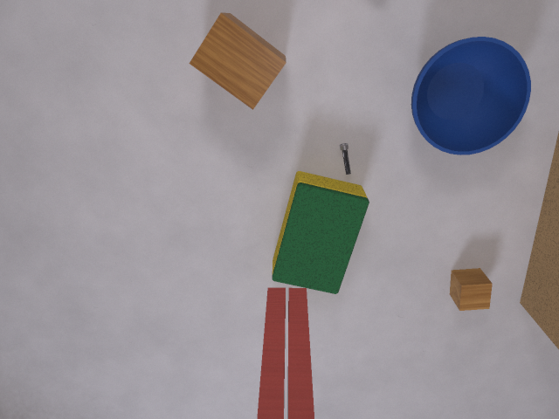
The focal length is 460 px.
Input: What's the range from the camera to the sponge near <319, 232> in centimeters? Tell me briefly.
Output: 40.5 cm from the camera.
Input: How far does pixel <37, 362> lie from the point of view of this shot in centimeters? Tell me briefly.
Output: 51.2 cm, roughly.
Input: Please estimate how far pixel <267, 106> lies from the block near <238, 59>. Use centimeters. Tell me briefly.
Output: Just about 7.9 cm.
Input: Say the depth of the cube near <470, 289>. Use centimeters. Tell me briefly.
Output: Maybe 43.9 cm.
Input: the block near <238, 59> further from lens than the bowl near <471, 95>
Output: No.
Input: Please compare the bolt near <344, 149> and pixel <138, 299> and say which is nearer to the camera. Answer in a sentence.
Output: I'd say the bolt near <344, 149>.
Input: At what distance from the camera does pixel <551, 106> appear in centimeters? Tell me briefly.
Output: Roughly 40.0 cm from the viewpoint.
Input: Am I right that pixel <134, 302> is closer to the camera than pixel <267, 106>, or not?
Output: No.
